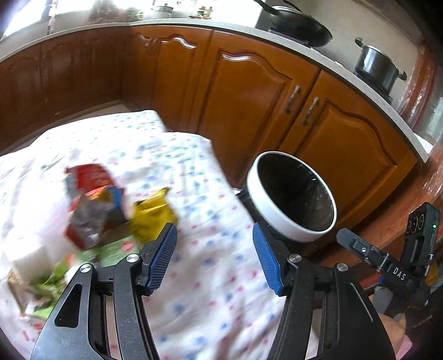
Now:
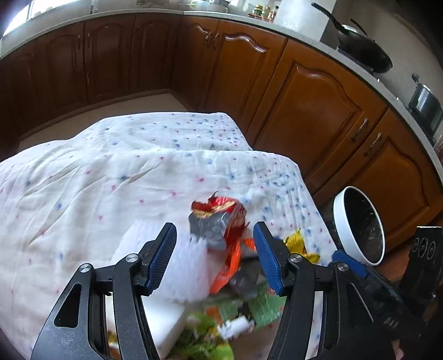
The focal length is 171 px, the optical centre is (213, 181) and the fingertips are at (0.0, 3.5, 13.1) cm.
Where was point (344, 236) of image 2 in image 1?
[261, 203]
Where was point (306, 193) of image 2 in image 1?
[206, 162]
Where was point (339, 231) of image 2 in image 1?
[255, 198]
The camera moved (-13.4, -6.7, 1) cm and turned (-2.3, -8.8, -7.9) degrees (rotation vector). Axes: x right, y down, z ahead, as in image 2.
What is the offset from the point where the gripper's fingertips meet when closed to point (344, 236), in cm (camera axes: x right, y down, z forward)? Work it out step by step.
Match in image 1: (261, 203)
Lens distortion: too large to triangulate
Estimated depth ≈ 23.2 cm
Right of the camera ≈ 24.1 cm
Down from the camera ≈ 10.0 cm
Offset = (right, down, depth) - fingertips = (24.1, 10.0, 23.2) - (0.0, 3.5, 13.1) = (24.1, 6.5, 10.1) cm
Between the fingers? no
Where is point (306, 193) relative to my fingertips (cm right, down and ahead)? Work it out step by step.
Match in image 1: (206, 162)
Lens distortion: too large to triangulate
Estimated depth ≈ 28.8 cm
Right of the camera ≈ 17.5 cm
Down from the camera ≈ 2.2 cm
Offset = (right, down, depth) - fingertips = (17.5, 2.2, 28.8) - (0.0, 3.5, 13.1) = (17.5, -1.3, 15.7) cm
Between the fingers? no
